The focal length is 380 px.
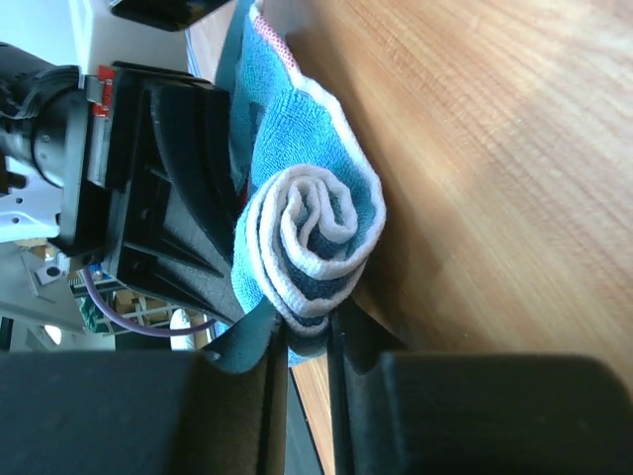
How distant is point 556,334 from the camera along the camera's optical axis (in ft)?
0.225

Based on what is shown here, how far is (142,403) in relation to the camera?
0.032 metres

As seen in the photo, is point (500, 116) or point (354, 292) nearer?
point (500, 116)

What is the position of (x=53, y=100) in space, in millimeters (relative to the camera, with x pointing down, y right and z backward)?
(-64, -122, -179)

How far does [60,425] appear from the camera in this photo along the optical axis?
0.030 metres

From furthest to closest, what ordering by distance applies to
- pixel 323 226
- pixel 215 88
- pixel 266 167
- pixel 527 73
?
1. pixel 215 88
2. pixel 266 167
3. pixel 323 226
4. pixel 527 73

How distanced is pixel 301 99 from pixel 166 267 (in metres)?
0.115

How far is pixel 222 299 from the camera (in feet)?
0.601

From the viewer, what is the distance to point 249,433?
61 mm

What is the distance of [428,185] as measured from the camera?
0.096 metres

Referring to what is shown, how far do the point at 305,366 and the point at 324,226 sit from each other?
0.499 ft

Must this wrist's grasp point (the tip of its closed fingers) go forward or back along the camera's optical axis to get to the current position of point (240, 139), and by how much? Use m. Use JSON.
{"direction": "forward", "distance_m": 0.037}

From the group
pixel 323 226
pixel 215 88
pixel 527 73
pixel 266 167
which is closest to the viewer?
pixel 527 73

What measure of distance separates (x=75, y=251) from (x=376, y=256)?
138 mm

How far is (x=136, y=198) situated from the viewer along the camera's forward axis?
17.3cm

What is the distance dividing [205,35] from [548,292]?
1.503 ft

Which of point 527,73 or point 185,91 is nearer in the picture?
point 527,73

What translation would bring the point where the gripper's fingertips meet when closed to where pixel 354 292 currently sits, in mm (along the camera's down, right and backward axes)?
(2, 18, -1)

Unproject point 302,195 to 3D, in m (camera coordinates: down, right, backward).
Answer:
(-0.012, -0.003, -0.116)

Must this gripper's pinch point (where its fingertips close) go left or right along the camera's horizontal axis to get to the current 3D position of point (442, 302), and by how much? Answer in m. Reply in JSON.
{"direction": "right", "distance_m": 0.035}

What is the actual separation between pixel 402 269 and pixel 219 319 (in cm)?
10.7

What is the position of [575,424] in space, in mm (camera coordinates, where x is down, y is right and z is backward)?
(15, 21, -30)

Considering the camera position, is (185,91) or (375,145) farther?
(185,91)

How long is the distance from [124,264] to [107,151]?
5.7 centimetres

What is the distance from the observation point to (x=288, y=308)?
108mm

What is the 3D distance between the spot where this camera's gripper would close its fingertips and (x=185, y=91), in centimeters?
9.8

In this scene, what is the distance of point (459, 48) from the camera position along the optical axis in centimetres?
7.9
